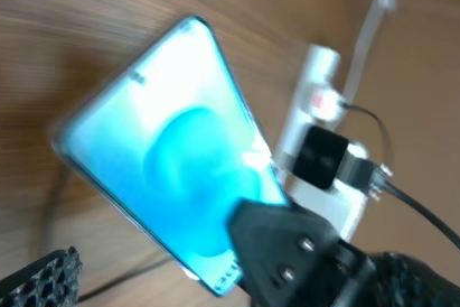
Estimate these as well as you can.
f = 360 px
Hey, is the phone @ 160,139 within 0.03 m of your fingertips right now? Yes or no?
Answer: No.
